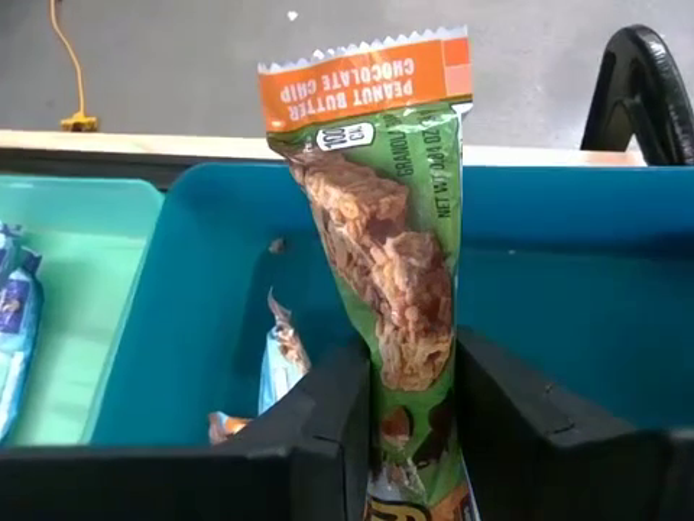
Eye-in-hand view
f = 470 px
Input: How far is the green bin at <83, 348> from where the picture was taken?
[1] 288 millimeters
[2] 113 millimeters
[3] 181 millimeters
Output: 1
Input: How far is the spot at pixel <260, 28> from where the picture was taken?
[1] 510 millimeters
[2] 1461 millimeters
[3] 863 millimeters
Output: 2
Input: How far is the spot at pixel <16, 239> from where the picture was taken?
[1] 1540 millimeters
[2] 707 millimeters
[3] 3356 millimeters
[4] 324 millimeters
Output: 4
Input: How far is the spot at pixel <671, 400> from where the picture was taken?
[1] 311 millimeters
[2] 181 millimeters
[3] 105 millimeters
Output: 2
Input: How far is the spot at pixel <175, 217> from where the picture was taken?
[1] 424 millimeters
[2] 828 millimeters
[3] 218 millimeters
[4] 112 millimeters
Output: 3
